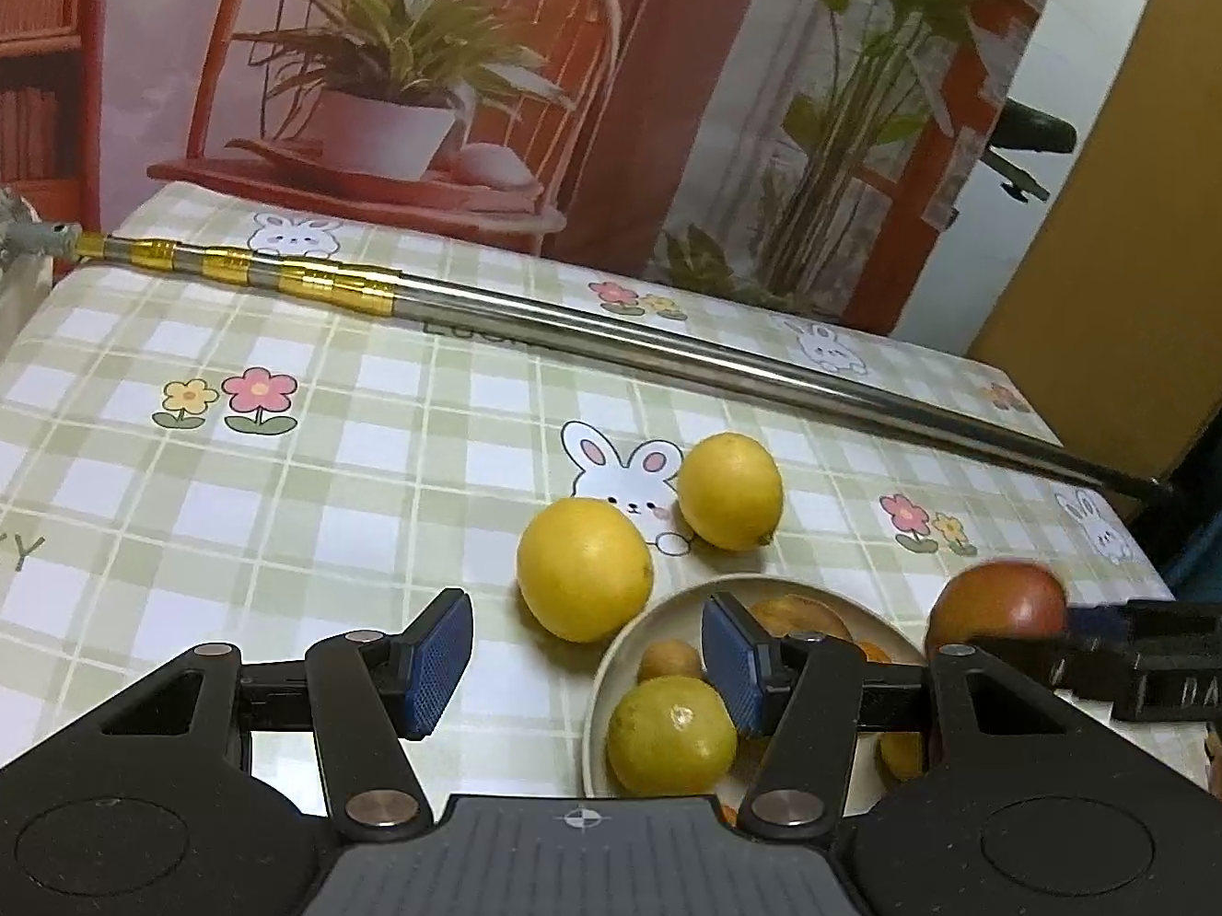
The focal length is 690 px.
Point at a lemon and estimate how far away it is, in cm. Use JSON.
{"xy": [584, 566], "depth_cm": 25.2}
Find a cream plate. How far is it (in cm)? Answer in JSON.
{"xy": [676, 616], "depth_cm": 27.9}
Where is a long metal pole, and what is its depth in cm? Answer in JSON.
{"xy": [378, 292], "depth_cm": 40.7}
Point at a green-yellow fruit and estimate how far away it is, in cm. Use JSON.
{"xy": [670, 732], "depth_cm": 20.6}
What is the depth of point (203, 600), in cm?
23.4
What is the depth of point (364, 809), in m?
0.057
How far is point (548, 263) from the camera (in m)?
0.557
